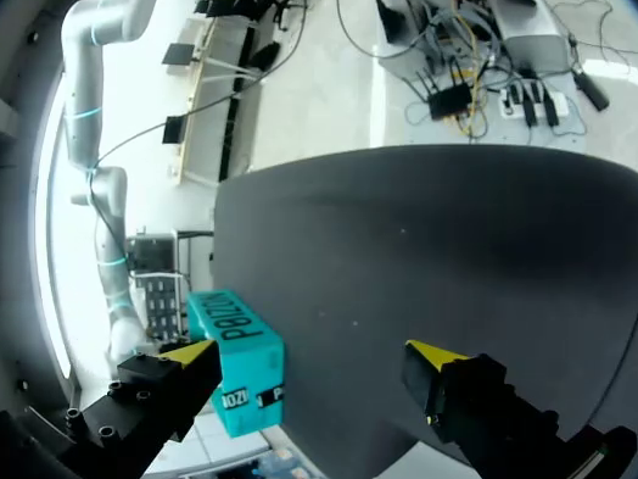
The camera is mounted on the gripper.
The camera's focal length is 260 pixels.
pixel (283, 149) depth from viewpoint	2090 millimeters
farther target (pixel (246, 159), pixel (205, 319))	pixel (246, 159)
depth at pixel (449, 311)	264 millimeters
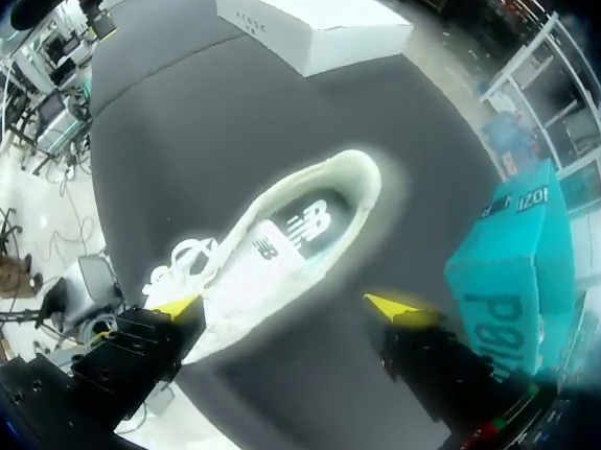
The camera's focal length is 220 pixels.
pixel (346, 260) depth from viewpoint	260 millimeters
farther target (pixel (178, 312), pixel (306, 57))	pixel (306, 57)
depth at pixel (120, 145)	252 millimeters
